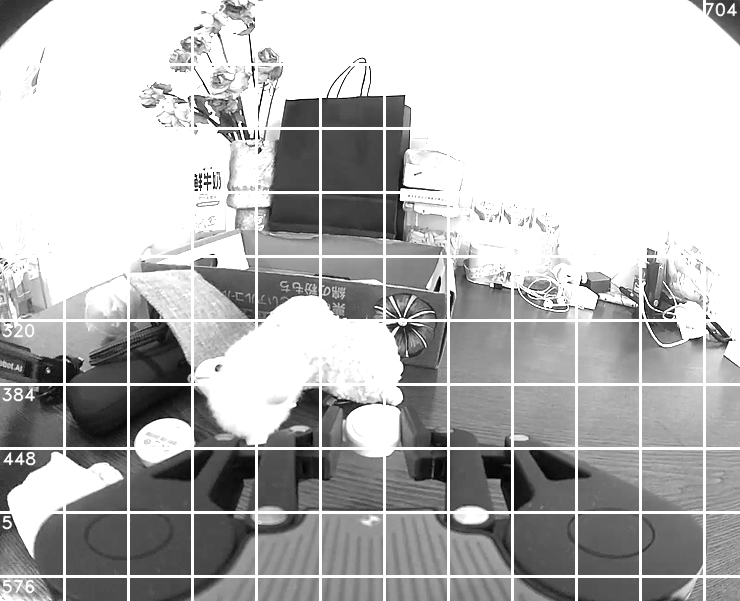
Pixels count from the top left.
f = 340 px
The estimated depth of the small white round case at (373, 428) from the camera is 0.126 meters.
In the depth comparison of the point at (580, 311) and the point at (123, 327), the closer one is the point at (123, 327).
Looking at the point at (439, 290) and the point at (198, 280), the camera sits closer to the point at (198, 280).
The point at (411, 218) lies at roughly 0.598 meters from the camera.
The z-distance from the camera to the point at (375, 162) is 0.569 meters.
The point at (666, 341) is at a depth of 0.421 meters.
